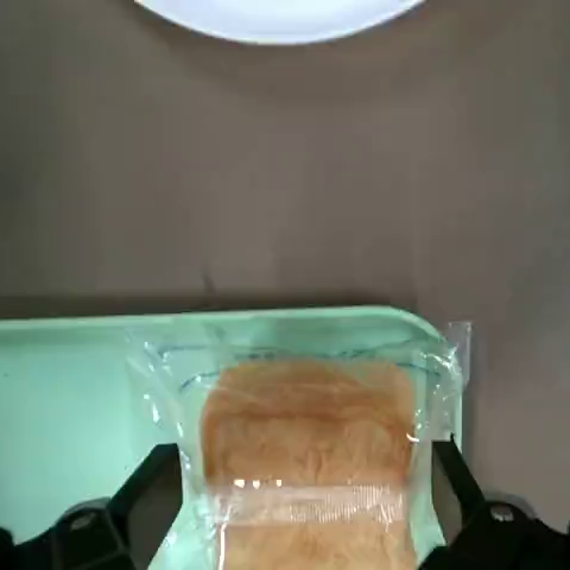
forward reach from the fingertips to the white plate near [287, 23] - 0.028 meters.
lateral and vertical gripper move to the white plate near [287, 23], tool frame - 0.009 meters to the left / 0.148 meters up.
